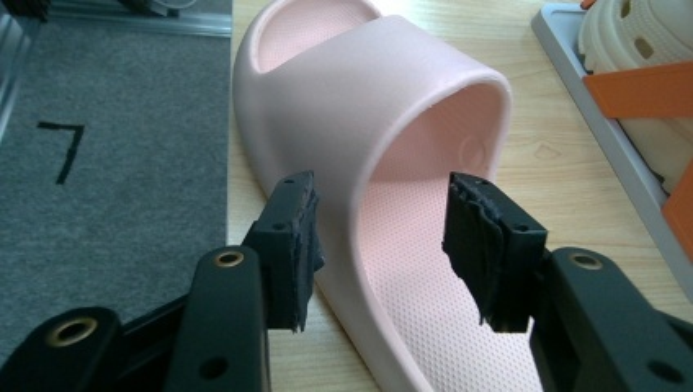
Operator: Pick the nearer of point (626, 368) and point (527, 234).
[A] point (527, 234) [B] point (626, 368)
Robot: [B] point (626, 368)
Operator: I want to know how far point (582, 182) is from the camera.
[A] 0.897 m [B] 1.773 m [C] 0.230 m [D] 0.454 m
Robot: [C] 0.230 m
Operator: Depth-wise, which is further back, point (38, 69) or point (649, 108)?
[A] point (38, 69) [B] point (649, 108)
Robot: [A] point (38, 69)
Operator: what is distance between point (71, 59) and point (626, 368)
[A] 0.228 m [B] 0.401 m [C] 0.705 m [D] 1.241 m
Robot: [D] 1.241 m
